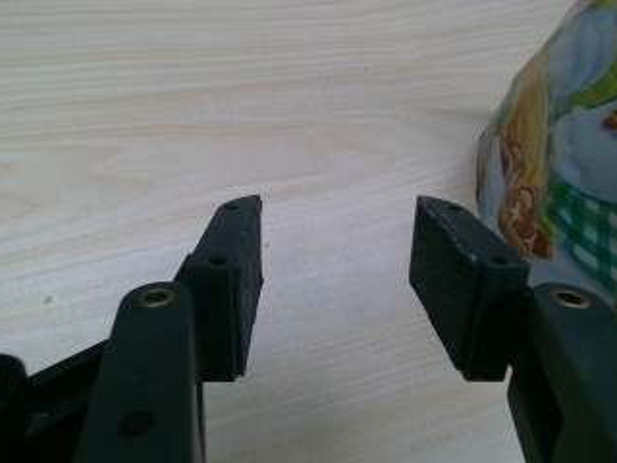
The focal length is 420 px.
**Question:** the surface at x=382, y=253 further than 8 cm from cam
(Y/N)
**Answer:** Y

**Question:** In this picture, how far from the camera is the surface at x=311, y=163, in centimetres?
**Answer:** 18.2 cm

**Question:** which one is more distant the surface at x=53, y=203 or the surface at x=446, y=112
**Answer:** the surface at x=446, y=112

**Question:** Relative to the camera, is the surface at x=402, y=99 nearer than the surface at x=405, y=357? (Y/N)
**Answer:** N

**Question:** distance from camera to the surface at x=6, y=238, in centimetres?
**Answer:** 14.6 cm

